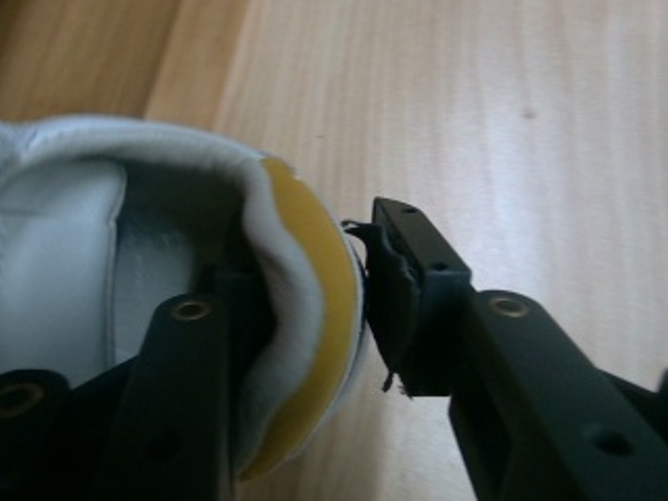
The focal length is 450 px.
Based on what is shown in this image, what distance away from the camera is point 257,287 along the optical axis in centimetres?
8.4

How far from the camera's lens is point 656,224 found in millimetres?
155

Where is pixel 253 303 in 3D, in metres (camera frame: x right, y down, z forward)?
(-0.015, 0.010, 0.084)

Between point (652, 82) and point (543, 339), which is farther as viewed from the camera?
point (652, 82)

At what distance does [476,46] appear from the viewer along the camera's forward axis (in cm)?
16.4

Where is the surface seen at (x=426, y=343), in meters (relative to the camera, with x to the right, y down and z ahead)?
(0.017, 0.017, 0.085)

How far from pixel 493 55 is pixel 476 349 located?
0.414ft

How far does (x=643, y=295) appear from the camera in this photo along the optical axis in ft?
0.493

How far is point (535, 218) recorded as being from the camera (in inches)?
6.03

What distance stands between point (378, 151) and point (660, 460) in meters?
0.119

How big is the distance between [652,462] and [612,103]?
0.145m

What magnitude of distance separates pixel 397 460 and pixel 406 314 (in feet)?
0.240

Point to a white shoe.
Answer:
(61, 259)

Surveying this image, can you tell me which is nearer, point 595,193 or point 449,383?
point 449,383

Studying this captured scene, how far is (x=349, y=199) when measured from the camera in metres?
0.151

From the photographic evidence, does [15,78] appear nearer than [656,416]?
No

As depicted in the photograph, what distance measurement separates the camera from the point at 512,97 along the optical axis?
0.528 feet

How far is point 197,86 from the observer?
0.506 ft
